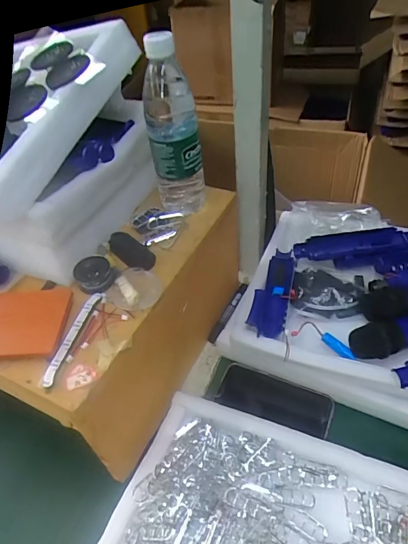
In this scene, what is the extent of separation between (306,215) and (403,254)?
171 millimetres

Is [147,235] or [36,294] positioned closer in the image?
[36,294]

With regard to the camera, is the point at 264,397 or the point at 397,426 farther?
the point at 264,397

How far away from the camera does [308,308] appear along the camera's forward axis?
0.596 m

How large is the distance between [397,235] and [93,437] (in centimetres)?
52.9

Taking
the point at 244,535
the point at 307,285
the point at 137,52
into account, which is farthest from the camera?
the point at 307,285

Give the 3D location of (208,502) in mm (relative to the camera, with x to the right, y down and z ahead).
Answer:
(5, 268, 475)

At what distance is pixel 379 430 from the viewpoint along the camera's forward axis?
56.4 centimetres

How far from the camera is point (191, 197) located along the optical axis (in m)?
0.601

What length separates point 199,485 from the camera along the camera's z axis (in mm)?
487

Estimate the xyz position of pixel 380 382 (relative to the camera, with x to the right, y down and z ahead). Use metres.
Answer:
(0.224, 0.140, 0.517)

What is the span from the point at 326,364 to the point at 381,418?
11.4 centimetres

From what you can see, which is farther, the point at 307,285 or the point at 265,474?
the point at 307,285

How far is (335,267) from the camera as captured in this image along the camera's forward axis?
65.0cm

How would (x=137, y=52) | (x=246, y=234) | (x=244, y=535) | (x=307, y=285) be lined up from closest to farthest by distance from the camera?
(x=244, y=535)
(x=137, y=52)
(x=307, y=285)
(x=246, y=234)

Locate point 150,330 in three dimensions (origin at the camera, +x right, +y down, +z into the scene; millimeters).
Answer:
(-62, 68, 478)

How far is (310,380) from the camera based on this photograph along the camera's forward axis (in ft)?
1.895

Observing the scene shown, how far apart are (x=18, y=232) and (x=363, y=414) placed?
1.671 ft

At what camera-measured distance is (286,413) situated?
2.166 feet

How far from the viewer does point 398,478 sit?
0.471 metres

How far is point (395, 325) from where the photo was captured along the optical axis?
1.762 ft

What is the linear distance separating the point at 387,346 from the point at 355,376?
6.0 centimetres

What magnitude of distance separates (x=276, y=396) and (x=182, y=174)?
1.237ft
